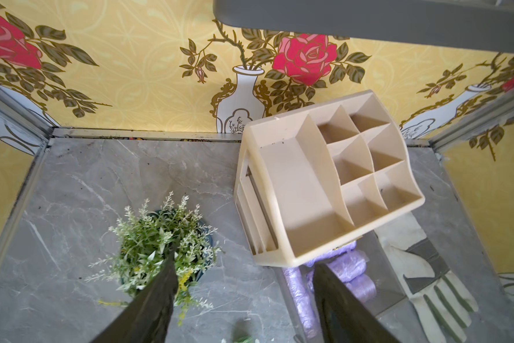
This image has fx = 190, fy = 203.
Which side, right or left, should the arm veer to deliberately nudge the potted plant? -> left
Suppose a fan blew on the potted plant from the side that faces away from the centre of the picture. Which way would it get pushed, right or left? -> right
